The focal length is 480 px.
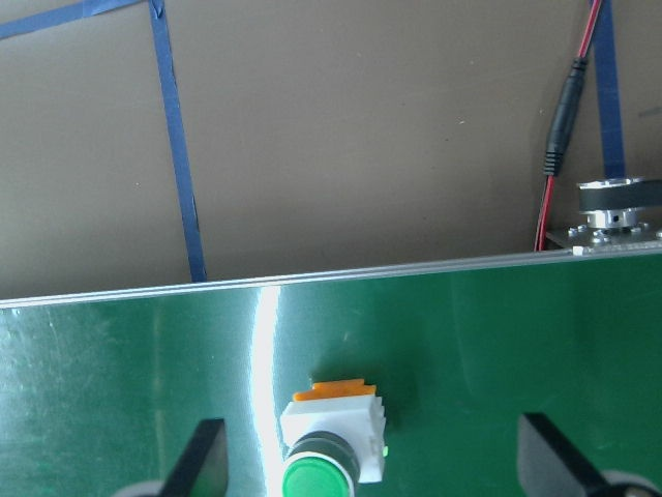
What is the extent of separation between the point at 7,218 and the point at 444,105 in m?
0.298

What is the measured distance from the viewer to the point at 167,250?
306 mm

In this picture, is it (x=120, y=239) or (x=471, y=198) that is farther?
(x=120, y=239)

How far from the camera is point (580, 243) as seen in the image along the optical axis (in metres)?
0.199

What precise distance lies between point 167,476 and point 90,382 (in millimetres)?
63

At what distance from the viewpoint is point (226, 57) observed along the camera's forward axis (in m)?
0.283

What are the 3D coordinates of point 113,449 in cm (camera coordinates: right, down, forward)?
(-11.7, 10.6, 25.1)

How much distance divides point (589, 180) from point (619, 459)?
0.442 ft

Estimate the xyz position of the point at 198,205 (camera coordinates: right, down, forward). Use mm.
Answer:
(-85, -26, 298)

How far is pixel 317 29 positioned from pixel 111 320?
0.192 meters

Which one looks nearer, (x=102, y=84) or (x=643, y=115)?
(x=643, y=115)

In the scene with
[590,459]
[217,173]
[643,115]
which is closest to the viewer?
[590,459]

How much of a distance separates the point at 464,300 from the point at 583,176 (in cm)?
10.7

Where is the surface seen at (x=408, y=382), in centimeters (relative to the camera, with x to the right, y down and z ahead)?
(3.2, 6.0, 21.3)

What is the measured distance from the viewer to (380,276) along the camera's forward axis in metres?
0.208

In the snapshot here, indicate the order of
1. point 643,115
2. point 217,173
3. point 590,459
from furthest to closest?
point 217,173 > point 643,115 > point 590,459

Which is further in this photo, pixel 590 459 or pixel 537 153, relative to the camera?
pixel 537 153

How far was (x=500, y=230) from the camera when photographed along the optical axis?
0.862 feet

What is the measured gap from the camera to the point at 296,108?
0.912ft

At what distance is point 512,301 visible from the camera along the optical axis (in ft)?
0.653

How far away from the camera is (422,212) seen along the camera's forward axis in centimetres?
27.0

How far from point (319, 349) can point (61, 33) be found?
260 mm

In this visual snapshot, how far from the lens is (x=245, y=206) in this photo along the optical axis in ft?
0.957
